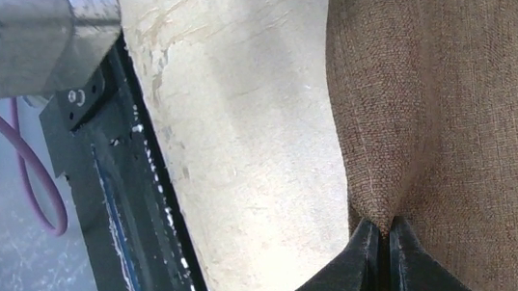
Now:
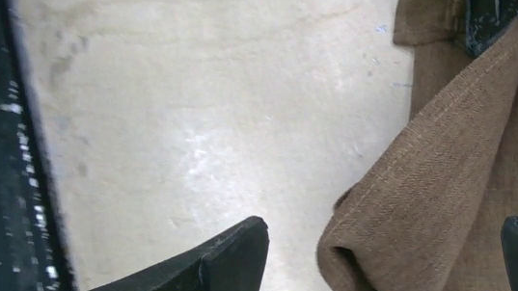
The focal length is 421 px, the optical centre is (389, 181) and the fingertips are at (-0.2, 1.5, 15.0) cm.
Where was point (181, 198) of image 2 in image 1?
[253, 187]
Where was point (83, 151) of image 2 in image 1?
[182, 155]
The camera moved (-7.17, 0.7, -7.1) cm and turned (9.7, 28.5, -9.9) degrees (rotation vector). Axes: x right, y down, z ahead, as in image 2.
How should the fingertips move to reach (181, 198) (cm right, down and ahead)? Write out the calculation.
Match in image 1: (253, 187)
Lens distortion: small
Without the rotation = (253, 187) rotated by (-9.7, -28.5, 9.9) degrees = (-63, 220)
Parallax in x = -63 - 181 = -244 px
Pixels from centre = -63 - 389 = -452 px
Depth = (focal length · move right - pixels from centre · move ahead) / parallax = (421 · (-7.17) - (-452) · (-7.1)) / (-244) = (-3018.57 - 3209.2) / (-244) = -6227.77 / (-244) = 25.5 cm
Right of the camera = (x - centre x) · depth / focal length = (181 - 389) · 25.5 / 421 = -12.6 cm
Down from the camera = (y - centre y) · depth / focal length = (198 - 181) · 25.5 / 421 = 1.0 cm
From the fingertips = (right, down, depth) - fingertips = (-12.6, 1.0, 25.5) - (-0.2, 1.5, 15.0) = (-12.4, -0.5, 10.5) cm
Is that point where the fingertips would close? no
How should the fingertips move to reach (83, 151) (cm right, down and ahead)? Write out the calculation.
Match in image 1: (182, 155)
Lens distortion: small
Without the rotation = (182, 155) rotated by (-9.7, -28.5, 9.9) degrees = (-194, 154)
Parallax in x = -194 - 83 = -277 px
Pixels from centre = -194 - 389 = -583 px
Depth = (focal length · move right - pixels from centre · move ahead) / parallax = (421 · (-7.17) - (-583) · (-7.1)) / (-277) = (-3018.57 - 4139.3) / (-277) = -7157.87 / (-277) = 25.8 cm
Right of the camera ≈ -19.0 cm
Down from the camera ≈ -1.9 cm
From the fingertips = (right, down, depth) - fingertips = (-19.0, -1.9, 25.8) - (-0.2, 1.5, 15.0) = (-18.8, -3.4, 10.8) cm
Is that point where the fingertips would close? no
